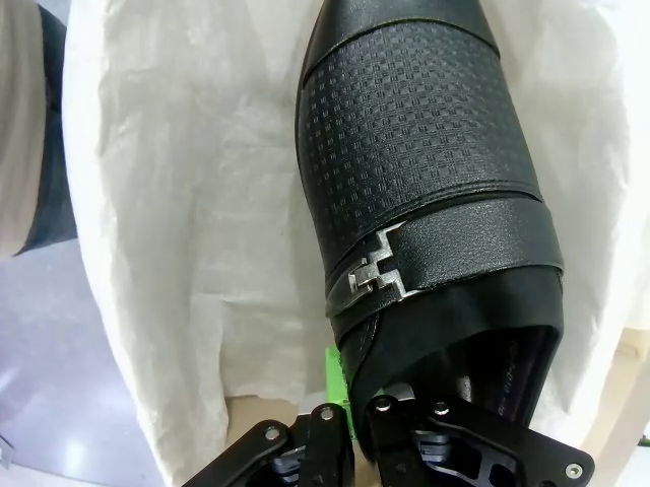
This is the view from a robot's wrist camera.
(1) camera distance: the point at (x=75, y=71) less than the point at (x=238, y=146)?
Solution: Yep
(2) Tell which is farther away: the buckle @ (x=375, y=275) or the point at (x=236, y=421).
Solution: point at (x=236, y=421)
(3) How far from the point at (x=299, y=176) is the buckle @ (x=375, y=275)? I need it in cm. Leave out the unit.
Solution: 13.0
